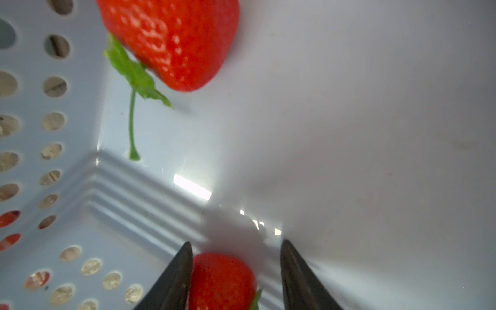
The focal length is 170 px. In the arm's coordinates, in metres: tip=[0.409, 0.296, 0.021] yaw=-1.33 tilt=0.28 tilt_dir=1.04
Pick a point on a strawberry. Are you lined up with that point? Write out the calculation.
Strawberry: pixel (221, 279)
Spot straight below the gripper: (241, 242)
Offset right in the image ≈ -0.007 m
Offset up in the image ≈ -0.008 m
Image right, in the arm's axes = (cos(yaw), sin(yaw)) = (cos(-1.33), sin(-1.33)) = (0.238, -0.971)
Image up, in the arm's axes = (-sin(yaw), cos(yaw)) = (0.971, 0.238)
Move = offset right × image right + offset up × image up = -0.007 × (0.238, -0.971) + (-0.008) × (0.971, 0.238) = (-0.009, 0.005) m
New position = tip + move = (0.409, 0.296) + (-0.009, 0.005) = (0.400, 0.301) m
Distance to move = √((-0.009)² + 0.005²) = 0.010 m
Lined up (within 0.02 m)? 0.010 < 0.02, so yes
